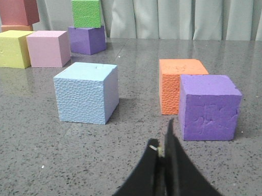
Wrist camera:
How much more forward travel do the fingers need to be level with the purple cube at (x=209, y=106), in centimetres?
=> 14.5
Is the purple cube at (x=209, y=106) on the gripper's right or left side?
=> right
